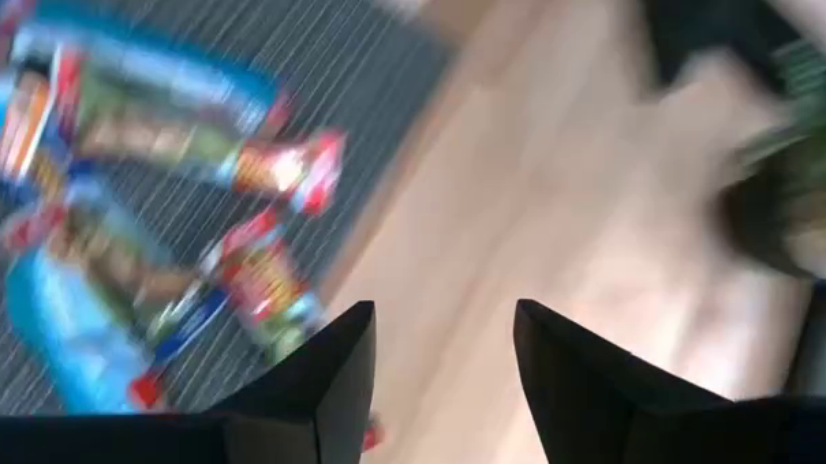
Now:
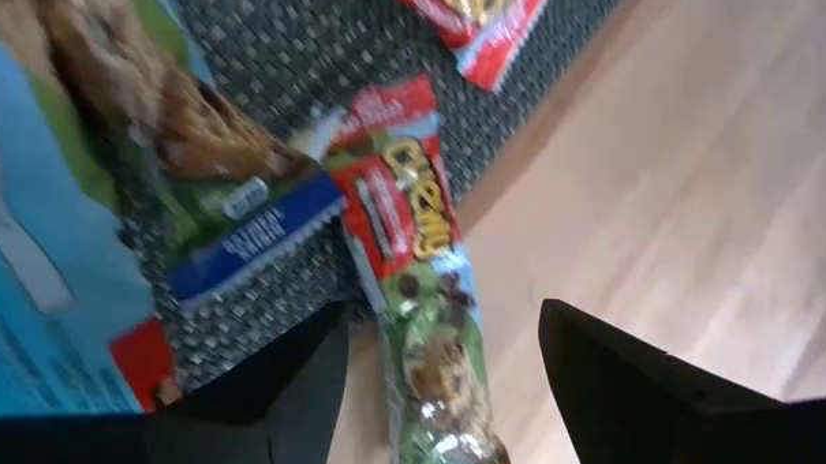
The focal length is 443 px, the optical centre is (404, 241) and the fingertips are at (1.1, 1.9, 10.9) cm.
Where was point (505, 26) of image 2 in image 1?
[323, 169]
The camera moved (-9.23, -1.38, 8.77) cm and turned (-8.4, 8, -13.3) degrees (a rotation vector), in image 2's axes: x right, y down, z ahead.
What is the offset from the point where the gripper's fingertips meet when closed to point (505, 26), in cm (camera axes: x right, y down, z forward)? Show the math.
In image 1: (323, 169)
Lens distortion: small
With the camera's turn undone = (323, 169) rotated by (8.4, -8, 13.3) degrees = (281, 71)
Disparity in x = 281 − 505 = -224 px
Pixels from centre = 281 − 404 = -123 px
Depth = (focal length × move right − pixels from centre × move ahead) / disparity = (443 × (-9.23) − (-123) × 8.77) / (-224) = (-4088.89 − (-1078.71)) / (-224) = -3010.18 / (-224) = 13.4 cm
Right of the camera = (x − centre x) × depth / focal length = (505 − 404) × 13.4 / 443 = 3.1 cm
Down from the camera = (y − centre y) × depth / focal length = (26 − 241) × 13.4 / 443 = -6.5 cm
Offset = (right, down, depth) − fingertips = (3.1, -6.5, 13.4) − (1.1, 1.9, 10.9) = (2.0, -8.4, 2.5) cm
Between the fingers? no
